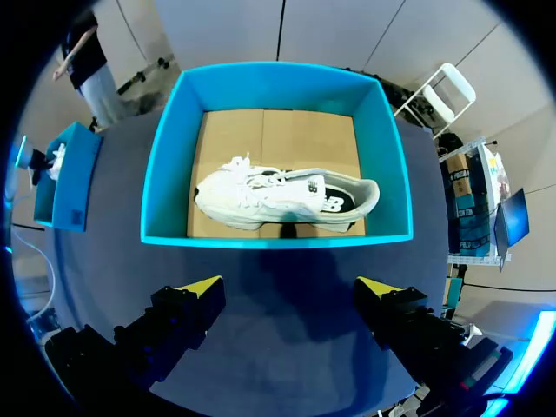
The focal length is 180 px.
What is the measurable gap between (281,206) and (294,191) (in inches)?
1.11

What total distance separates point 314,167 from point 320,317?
0.30 metres

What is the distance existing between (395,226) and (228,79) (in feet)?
1.27

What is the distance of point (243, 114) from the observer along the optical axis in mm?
354

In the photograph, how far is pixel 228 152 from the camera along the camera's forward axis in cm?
34.1

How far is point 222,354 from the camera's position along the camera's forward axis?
0.29 m

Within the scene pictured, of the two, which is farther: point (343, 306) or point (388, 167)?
point (343, 306)

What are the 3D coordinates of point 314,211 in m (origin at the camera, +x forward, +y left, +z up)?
(0.235, -0.031, 0.003)

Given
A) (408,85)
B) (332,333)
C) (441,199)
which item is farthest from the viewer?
(408,85)

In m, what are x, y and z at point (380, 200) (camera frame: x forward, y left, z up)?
(0.299, -0.162, 0.024)

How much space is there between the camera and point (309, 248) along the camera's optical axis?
34.0 cm

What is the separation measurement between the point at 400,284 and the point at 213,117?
57.7 centimetres

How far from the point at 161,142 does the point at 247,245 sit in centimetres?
19.8

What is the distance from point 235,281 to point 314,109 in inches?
15.71

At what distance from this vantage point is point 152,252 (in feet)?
0.99

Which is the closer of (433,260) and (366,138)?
(366,138)

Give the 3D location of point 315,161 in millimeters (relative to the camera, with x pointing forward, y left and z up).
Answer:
(360, -52, 107)

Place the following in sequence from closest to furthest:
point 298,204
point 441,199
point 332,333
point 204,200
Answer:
point 298,204 → point 204,200 → point 332,333 → point 441,199

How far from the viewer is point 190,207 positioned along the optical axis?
31.9 centimetres

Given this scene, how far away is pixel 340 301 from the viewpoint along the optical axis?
0.33m

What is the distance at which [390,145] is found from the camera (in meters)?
0.26

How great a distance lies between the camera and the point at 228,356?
28.9 cm

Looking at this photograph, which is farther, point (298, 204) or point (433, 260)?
point (433, 260)
